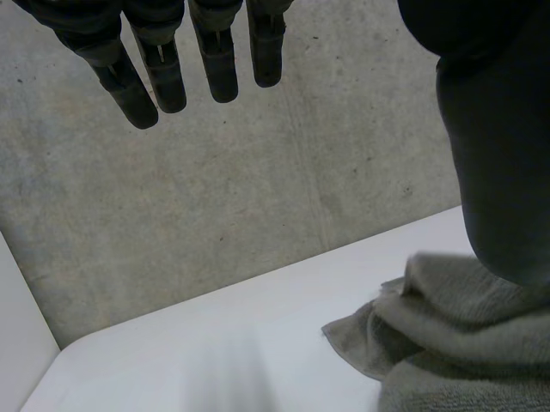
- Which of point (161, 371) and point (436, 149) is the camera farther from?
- point (436, 149)
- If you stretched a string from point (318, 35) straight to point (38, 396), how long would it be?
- 77.1 centimetres
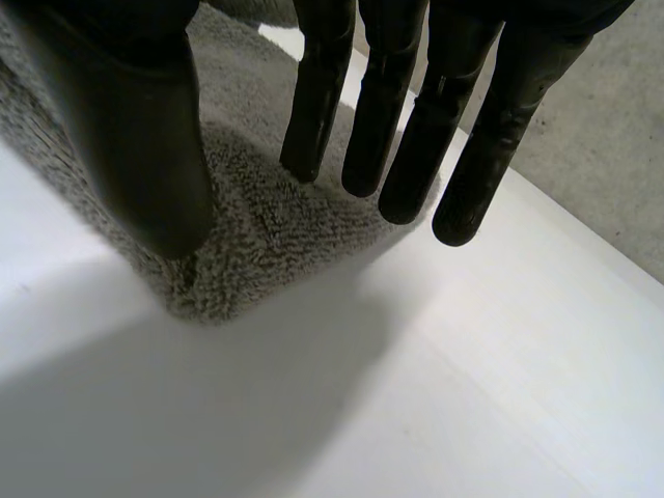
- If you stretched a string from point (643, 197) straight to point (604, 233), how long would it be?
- 6.9 centimetres
